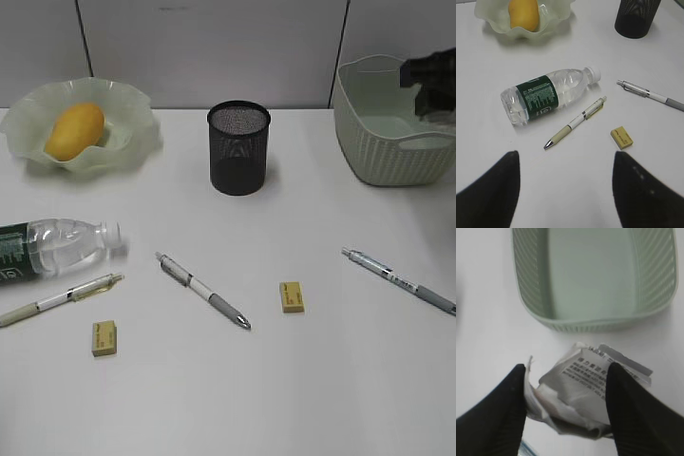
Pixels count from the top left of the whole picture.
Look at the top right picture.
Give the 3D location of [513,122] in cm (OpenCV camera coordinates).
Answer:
(-8.9, 1.3, 36.5)

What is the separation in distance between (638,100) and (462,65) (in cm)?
34.7

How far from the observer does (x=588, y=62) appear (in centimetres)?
48.0

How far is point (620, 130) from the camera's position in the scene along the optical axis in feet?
1.261

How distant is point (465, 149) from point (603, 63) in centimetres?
30.4

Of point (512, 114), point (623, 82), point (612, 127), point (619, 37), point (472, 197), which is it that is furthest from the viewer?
point (619, 37)

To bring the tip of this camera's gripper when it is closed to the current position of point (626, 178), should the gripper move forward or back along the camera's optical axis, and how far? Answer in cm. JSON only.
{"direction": "back", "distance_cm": 2.2}

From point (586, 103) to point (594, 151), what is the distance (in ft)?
0.305

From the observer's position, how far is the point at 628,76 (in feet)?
1.521

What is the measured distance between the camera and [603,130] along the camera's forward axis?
1.293 ft

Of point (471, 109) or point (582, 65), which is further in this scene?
point (582, 65)

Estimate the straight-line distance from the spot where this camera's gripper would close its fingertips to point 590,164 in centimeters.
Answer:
24.6

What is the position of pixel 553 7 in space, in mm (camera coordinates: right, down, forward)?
(-40, -252, 543)

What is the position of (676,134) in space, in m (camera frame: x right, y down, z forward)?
(0.176, 0.033, 0.399)

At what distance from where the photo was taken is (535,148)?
0.369 m

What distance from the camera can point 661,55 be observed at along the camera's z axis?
0.499 m

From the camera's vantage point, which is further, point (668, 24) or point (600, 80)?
point (668, 24)

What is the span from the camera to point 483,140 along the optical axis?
1.219ft

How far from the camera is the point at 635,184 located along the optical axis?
89 millimetres

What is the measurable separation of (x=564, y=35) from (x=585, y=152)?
0.926 ft

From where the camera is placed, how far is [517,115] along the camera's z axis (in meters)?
0.355

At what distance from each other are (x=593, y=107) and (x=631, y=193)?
0.319 m

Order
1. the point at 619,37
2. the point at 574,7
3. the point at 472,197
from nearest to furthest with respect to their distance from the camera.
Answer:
the point at 472,197 < the point at 619,37 < the point at 574,7

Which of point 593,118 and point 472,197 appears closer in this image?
point 472,197

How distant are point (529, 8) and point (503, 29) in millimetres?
73

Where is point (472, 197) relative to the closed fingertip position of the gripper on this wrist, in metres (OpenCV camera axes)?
(-0.030, -0.003, -0.044)

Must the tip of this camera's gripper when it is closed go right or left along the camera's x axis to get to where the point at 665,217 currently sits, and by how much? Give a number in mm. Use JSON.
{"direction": "right", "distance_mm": 28}
